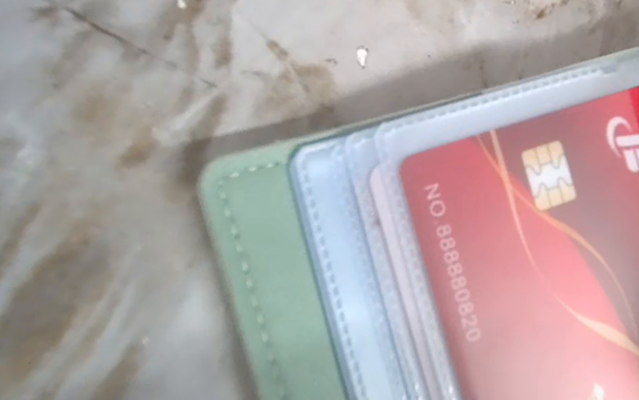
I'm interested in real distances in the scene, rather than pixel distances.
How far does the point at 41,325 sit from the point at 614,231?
96 mm

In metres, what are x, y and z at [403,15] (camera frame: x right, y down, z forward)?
(0.020, -0.040, 0.127)

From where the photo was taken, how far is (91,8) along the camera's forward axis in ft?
0.357

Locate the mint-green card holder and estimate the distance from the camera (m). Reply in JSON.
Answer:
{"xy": [264, 280], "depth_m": 0.097}

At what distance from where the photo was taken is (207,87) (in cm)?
11.1

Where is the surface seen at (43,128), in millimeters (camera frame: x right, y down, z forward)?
(-43, -11, 102)

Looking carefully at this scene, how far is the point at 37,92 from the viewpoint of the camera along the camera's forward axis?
0.103 meters

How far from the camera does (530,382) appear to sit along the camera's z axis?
0.092 metres

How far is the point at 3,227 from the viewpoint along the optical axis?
98mm

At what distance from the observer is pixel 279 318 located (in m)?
0.096

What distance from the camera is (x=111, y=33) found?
10.9cm

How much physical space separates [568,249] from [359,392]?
44 mm

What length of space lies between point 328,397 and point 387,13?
3.08 inches

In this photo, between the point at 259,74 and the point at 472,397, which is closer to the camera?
the point at 472,397

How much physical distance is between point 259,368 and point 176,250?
2.4 centimetres

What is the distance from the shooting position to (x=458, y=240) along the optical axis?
3.71 inches
